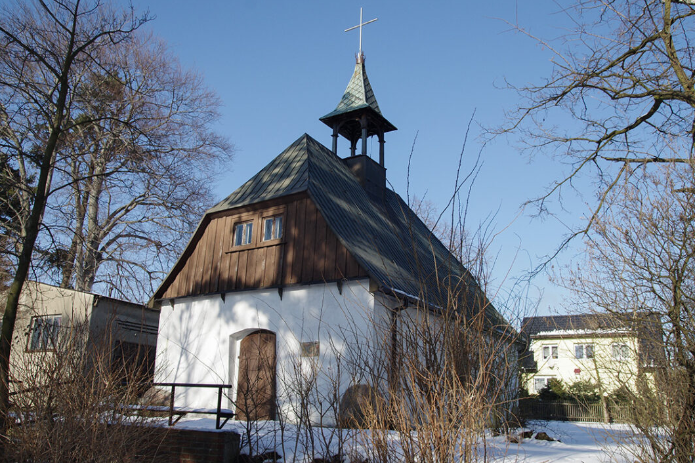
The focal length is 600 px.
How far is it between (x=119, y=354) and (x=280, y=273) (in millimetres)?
8554

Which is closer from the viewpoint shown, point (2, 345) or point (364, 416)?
point (364, 416)

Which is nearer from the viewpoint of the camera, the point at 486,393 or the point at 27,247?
the point at 486,393

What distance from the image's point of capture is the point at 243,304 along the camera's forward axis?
1316 centimetres

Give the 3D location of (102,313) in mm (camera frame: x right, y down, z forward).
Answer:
(-7268, 2419, 17894)

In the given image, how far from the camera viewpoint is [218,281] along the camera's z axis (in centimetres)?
1370

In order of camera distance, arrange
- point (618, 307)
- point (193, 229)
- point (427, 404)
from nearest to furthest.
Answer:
point (427, 404), point (618, 307), point (193, 229)

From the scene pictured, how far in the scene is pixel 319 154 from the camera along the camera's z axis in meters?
16.7

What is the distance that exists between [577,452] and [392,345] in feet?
17.5

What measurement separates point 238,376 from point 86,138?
35.3 ft

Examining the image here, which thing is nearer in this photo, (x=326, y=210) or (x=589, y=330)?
(x=589, y=330)

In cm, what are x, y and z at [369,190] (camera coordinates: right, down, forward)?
(66, -125, 1842)

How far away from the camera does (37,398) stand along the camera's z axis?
5.99 m

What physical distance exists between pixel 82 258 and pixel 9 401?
514 inches

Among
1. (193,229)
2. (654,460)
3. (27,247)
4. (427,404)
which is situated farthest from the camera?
(193,229)

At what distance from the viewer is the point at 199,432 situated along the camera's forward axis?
8.13 m

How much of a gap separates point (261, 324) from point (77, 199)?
9.69 metres

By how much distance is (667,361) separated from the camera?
5697 mm

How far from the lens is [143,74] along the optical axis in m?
20.1

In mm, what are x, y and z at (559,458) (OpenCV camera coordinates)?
(2801, 3005, 7997)

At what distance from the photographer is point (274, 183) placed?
14200 mm

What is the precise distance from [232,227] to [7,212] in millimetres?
11798

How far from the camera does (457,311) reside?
4810 millimetres
